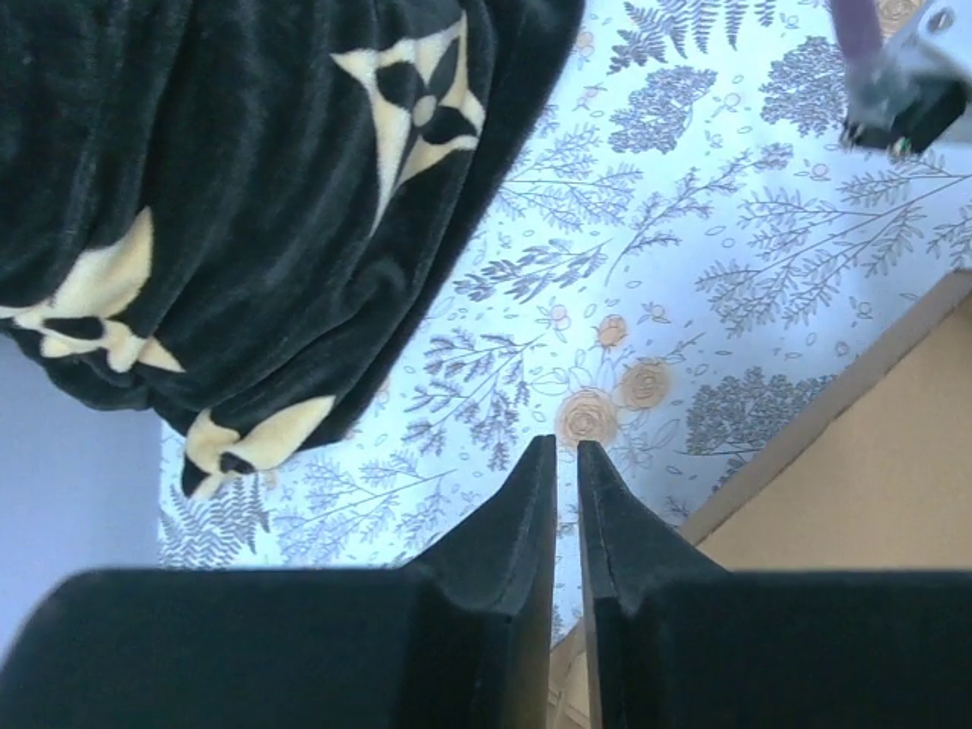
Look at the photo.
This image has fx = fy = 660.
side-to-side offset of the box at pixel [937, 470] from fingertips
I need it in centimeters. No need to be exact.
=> right: 16 centimeters
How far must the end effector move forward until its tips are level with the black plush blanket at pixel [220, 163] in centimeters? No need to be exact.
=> roughly 23 centimeters
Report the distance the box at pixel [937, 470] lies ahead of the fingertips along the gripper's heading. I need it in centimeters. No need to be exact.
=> roughly 7 centimeters
